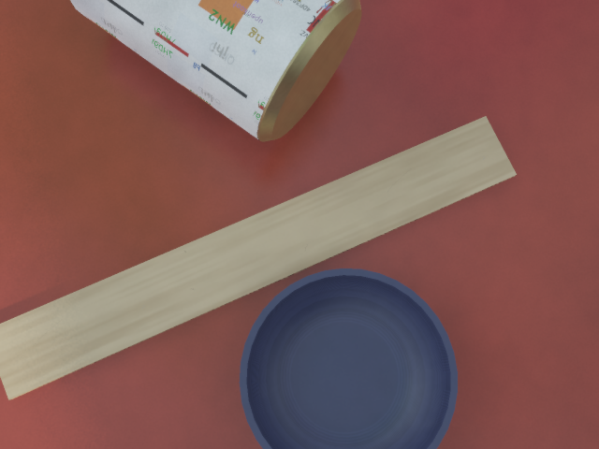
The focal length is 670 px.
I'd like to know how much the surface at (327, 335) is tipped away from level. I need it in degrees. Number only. 0
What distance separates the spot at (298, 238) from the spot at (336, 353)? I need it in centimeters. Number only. 5.5
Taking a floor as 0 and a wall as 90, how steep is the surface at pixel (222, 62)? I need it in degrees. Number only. 49
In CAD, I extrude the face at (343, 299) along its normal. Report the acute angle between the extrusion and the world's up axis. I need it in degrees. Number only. 39
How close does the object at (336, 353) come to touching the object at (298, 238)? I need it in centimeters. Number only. 1.4
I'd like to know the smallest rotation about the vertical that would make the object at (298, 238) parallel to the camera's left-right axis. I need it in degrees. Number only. 24
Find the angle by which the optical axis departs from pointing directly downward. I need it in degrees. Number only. 12
